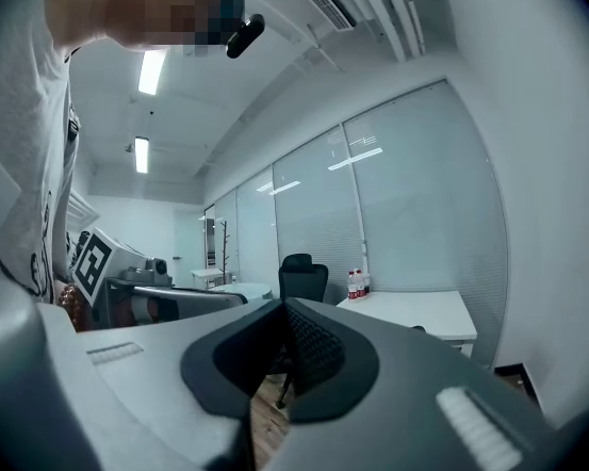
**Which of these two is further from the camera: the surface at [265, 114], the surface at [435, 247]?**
the surface at [265, 114]

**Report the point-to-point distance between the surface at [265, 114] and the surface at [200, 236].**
3.21 m

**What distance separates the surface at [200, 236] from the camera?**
3.75 m

